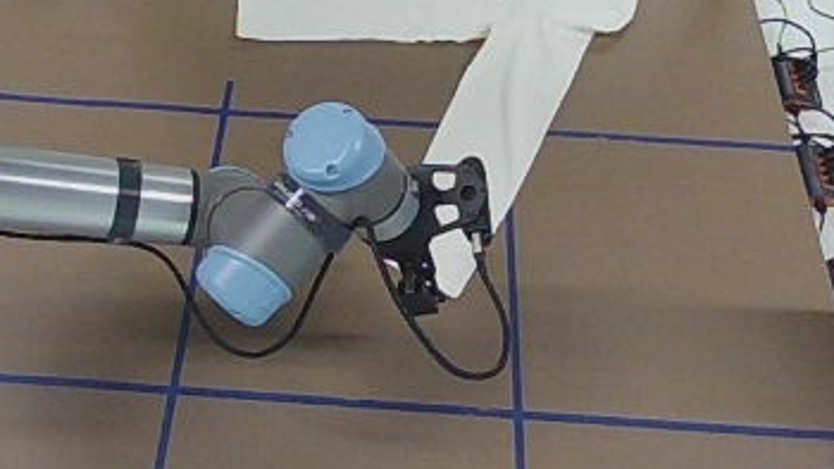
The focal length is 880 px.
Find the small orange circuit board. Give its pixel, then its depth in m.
(794, 72), 1.381 m
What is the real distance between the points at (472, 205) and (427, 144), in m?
0.41
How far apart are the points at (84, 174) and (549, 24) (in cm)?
80.0
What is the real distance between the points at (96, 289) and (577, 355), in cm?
59.2
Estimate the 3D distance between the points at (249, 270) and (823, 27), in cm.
122.2
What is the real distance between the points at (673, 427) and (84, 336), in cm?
69.3
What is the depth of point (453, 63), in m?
1.31
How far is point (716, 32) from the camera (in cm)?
134.6
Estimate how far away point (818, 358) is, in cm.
104.4
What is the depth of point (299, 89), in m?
1.28
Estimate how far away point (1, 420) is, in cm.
100.1
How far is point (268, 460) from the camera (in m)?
0.98
